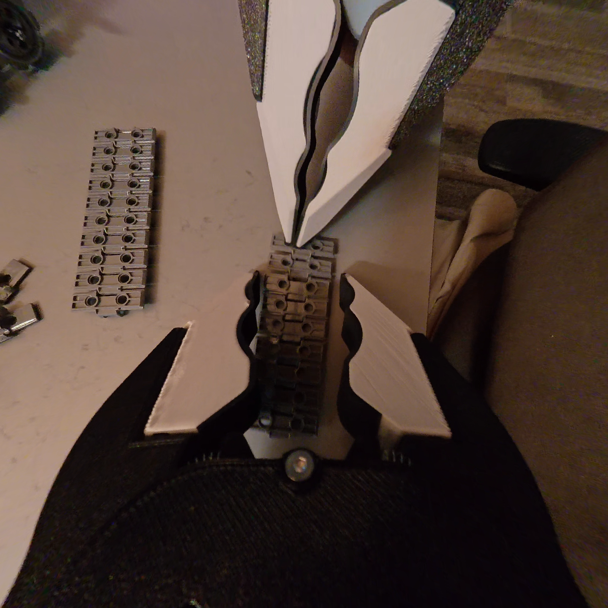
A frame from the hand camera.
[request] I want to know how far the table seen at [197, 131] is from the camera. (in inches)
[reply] 6.9
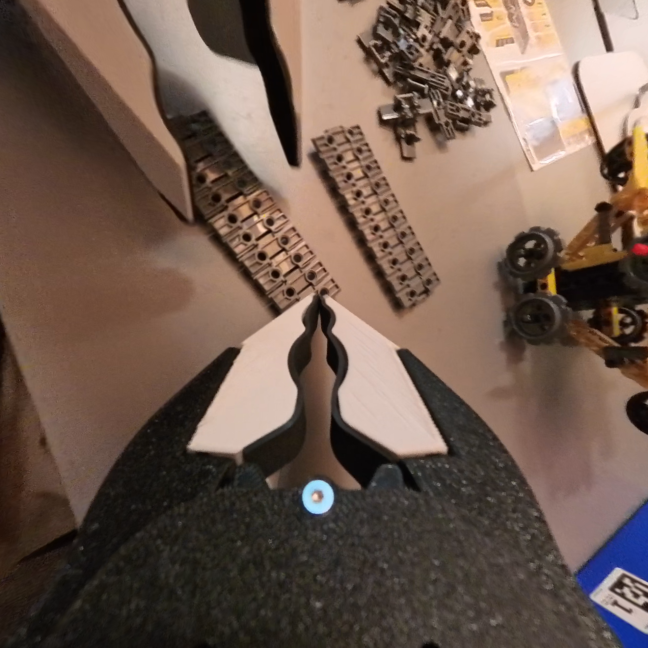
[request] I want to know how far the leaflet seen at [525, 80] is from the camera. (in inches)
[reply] 10.2
